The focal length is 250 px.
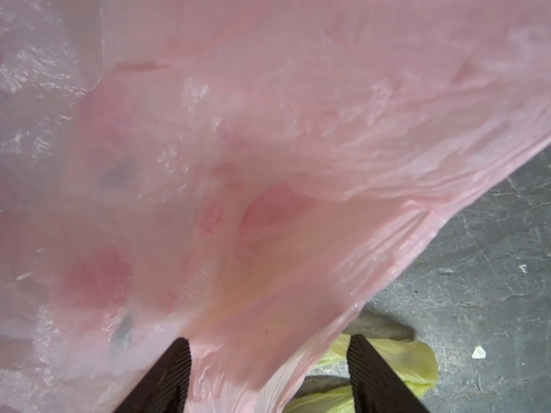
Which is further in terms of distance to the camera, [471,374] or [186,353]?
[471,374]

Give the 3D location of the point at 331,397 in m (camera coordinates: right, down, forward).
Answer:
(0.037, 0.119, 0.168)

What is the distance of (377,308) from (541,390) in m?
0.115

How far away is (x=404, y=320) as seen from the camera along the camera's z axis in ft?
0.558

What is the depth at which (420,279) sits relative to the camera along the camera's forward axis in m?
0.169

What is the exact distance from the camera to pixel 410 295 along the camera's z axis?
6.67 inches

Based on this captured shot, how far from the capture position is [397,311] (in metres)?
0.170

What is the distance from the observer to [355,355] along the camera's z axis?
0.089 meters

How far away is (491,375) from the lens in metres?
0.168

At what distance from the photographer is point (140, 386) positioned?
2.74 inches

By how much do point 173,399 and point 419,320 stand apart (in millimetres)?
158

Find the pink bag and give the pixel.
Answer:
[263, 140]

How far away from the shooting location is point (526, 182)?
16.4 centimetres

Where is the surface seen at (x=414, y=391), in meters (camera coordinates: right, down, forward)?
(0.084, 0.105, 0.153)

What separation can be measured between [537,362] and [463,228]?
0.309ft

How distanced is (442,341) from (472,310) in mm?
28

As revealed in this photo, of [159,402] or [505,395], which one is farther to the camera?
[505,395]

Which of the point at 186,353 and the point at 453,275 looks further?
the point at 453,275
